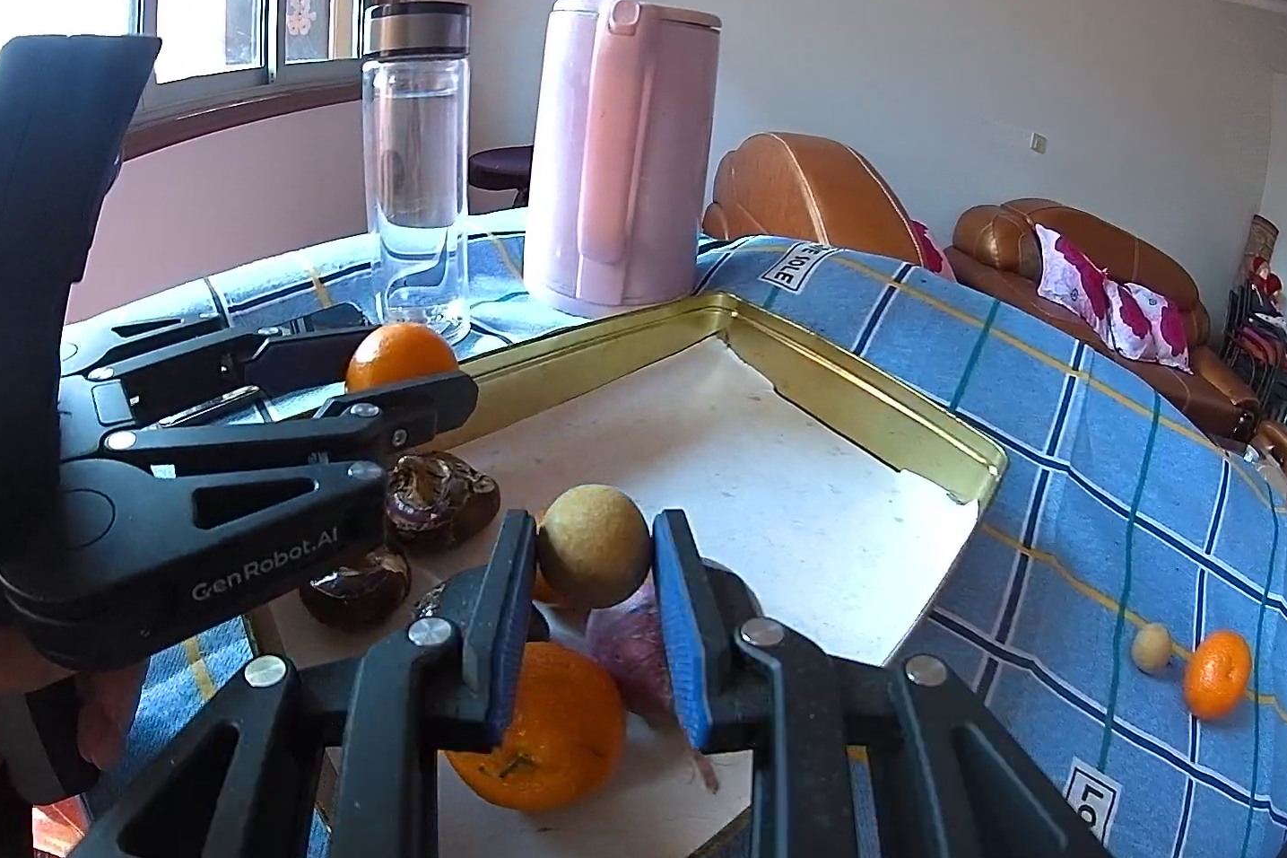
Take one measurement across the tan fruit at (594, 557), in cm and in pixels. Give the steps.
Physical span ~ 2.7 cm
Opposite edges: (594, 485), (594, 608)
Span in the image = 608 - 485 = 123 px
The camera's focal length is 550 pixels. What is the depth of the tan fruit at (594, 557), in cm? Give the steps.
Distance = focal length * physical span / span in the image = 550 * 2.7 / 123 = 12.1 cm
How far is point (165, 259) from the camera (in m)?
1.018
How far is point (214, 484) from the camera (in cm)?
8.5
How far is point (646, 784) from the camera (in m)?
0.129
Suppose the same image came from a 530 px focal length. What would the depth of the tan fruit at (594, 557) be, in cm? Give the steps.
Distance = focal length * physical span / span in the image = 530 * 2.7 / 123 = 11.6 cm
